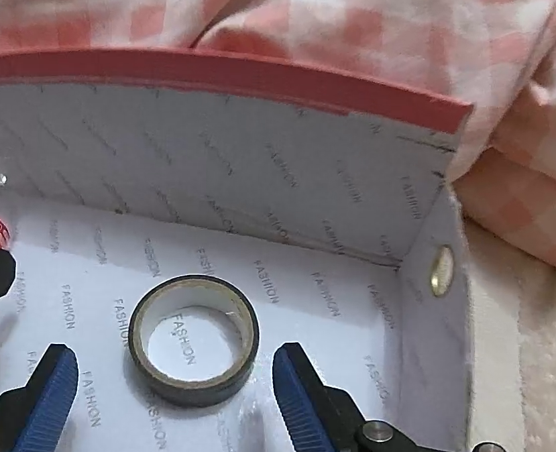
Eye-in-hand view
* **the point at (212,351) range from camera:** 15.4 cm
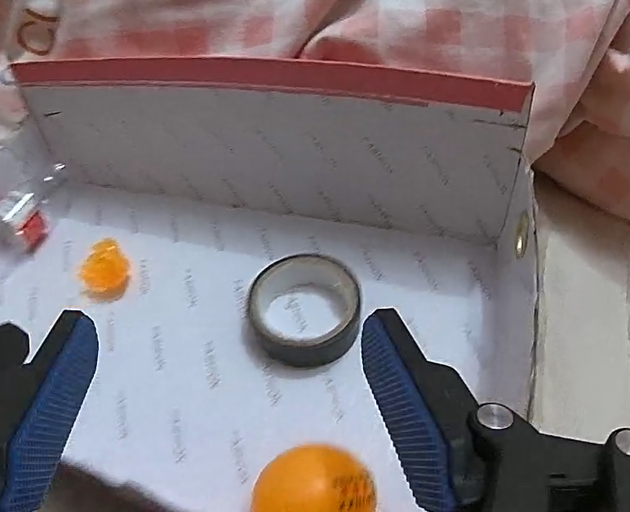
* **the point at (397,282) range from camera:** 23.0 cm
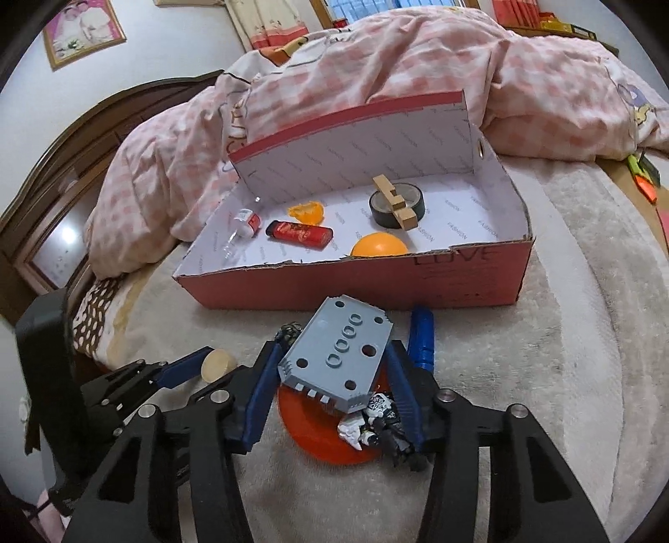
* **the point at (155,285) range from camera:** 31.0 cm
